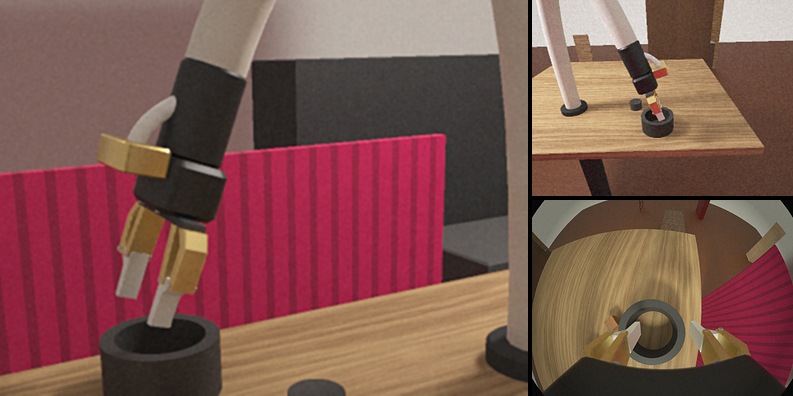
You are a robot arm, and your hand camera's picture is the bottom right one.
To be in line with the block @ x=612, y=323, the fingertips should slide 3.7 inches to the left.
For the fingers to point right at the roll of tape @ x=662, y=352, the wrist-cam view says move down.
